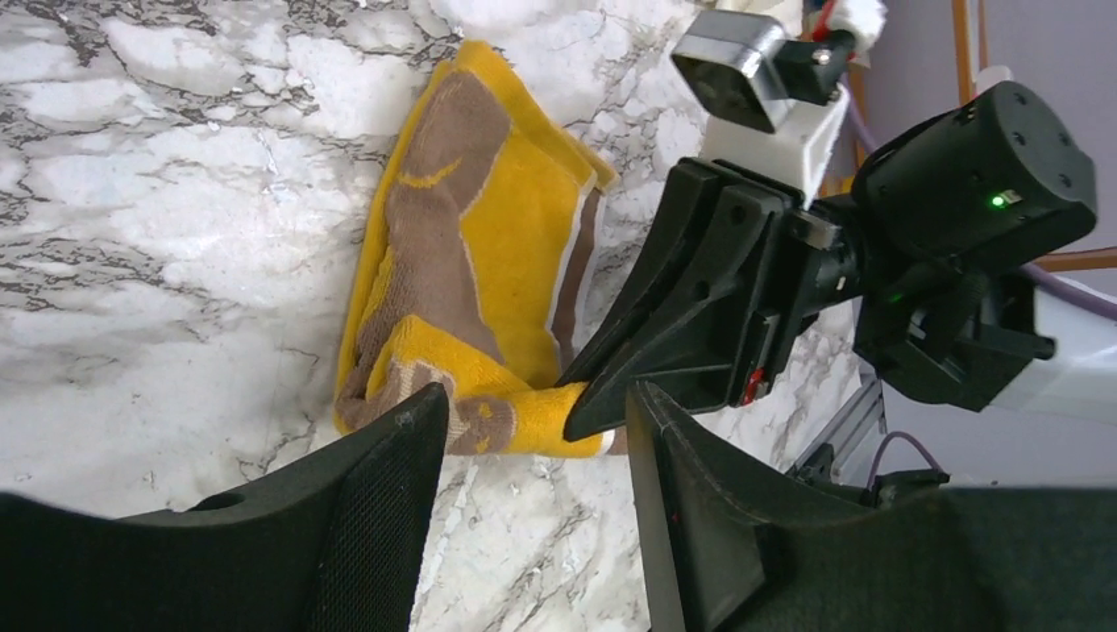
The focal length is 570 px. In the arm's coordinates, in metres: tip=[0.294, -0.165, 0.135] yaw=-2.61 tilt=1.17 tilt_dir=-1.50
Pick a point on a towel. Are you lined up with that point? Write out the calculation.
Towel: at (474, 266)
Spot straight below the gripper: (349, 388)
Gap right in the picture ≈ 0.066 m
Gap up in the picture ≈ 0.057 m
Picture right, in the arm's axes = (cos(yaw), sin(yaw)) = (cos(-2.61), sin(-2.61)) = (-0.862, -0.507)
Picture up, in the arm's axes = (-sin(yaw), cos(yaw)) = (0.507, -0.862)
Move = gap right × picture right + gap up × picture up = 0.066 × (-0.862, -0.507) + 0.057 × (0.507, -0.862) = (-0.028, -0.083) m
Target = tip + move = (0.294, -0.165) + (-0.028, -0.083) = (0.266, -0.248) m
Length of the move = √((-0.028)² + (-0.083)²) = 0.088 m
Lined up (within 0.02 m)? 0.088 ≥ 0.02, so no
